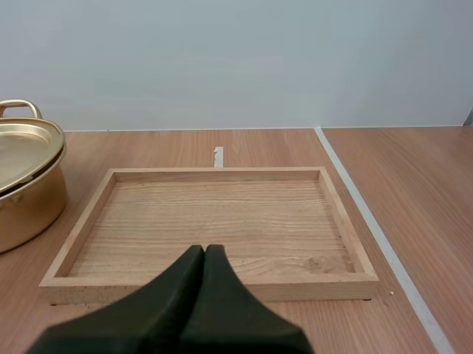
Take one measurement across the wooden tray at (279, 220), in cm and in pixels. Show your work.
Physical size ≈ 26.1 cm
Edges: (68, 236), (355, 232)
Size in pixels = √((355 - 68)² + (236 - 232)²) = 287 px
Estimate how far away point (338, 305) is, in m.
0.227
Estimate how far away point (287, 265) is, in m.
0.249
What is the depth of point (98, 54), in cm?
39.8
